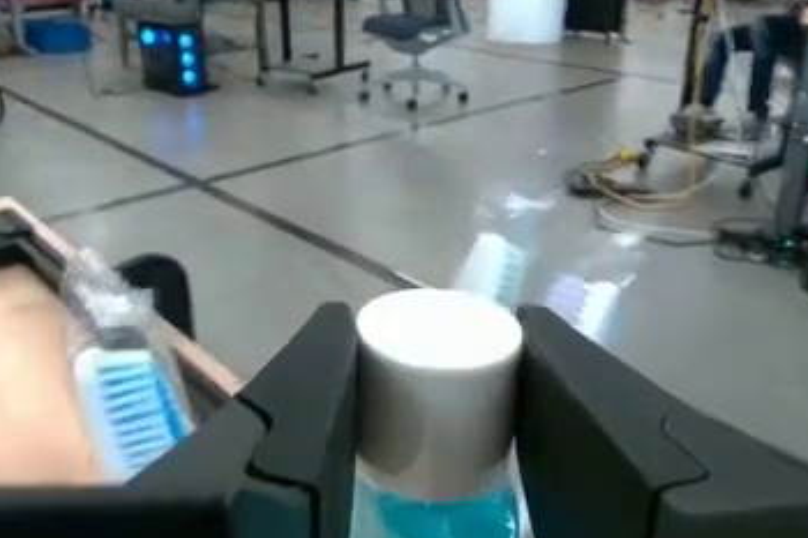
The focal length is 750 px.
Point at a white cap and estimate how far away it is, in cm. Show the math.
Location: (442, 340)
Edges: (439, 292), (439, 499)
Span in the image = 499 - 292 = 207 px
Actual span ≈ 2.7 cm
Distance from the camera = focal length × actual span / span in the image = 750 × 2.7 / 207 = 9.8 cm
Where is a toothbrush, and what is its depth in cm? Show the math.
Location: (139, 426)
Edges: (86, 424), (171, 387)
Span in the image = √((171 - 86)² + (424 - 387)²) = 93 px
Actual span ≈ 1.8 cm
Distance from the camera = focal length × actual span / span in the image = 750 × 1.8 / 93 = 14.5 cm
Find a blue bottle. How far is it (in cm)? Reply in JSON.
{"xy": [437, 525], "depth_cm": 9.5}
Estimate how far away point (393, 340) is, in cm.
9.5
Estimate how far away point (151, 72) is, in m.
4.93
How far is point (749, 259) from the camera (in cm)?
257.8
